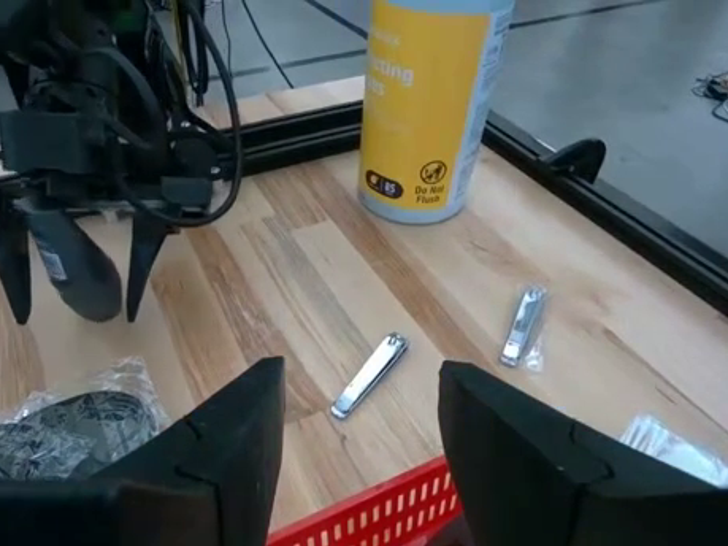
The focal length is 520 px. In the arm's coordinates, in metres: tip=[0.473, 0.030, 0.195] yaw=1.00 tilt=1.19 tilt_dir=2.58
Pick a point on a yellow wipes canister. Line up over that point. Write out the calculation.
Yellow wipes canister: pixel (433, 37)
Spot straight below the gripper: below the image
Gap right in the image ≈ 0.075 m
Gap up in the image ≈ 0.327 m
Image right, in the arm's axes = (cos(yaw), sin(yaw)) = (cos(1.00), sin(1.00)) = (0.540, 0.841)
Image up, in the arm's axes = (-sin(yaw), cos(yaw)) = (-0.841, 0.540)
Move = gap right · image right + gap up · image up = 0.075 · (0.540, 0.841) + 0.327 · (-0.841, 0.540) = (-0.235, 0.240) m
New position = tip + move = (0.473, 0.030) + (-0.235, 0.240) = (0.238, 0.270) m
Length of the move = √((-0.235)² + 0.240²) = 0.336 m
Lined up to begin with (within 0.02 m)? 0.336 ≥ 0.02, so no
